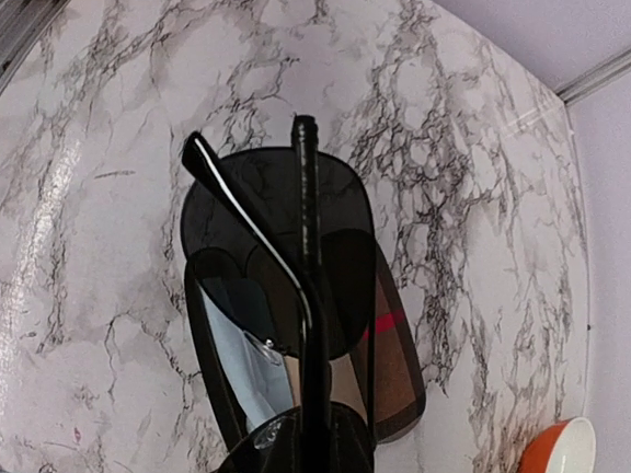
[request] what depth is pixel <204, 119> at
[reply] It's 0.273 m away.
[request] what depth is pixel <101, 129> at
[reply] It's 0.237 m away.
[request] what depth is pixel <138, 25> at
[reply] It's 0.268 m away.
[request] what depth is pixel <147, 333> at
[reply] It's 0.220 m away.
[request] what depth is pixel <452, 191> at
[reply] It's 0.363 m away.
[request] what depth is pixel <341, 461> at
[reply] It's 0.069 m away.
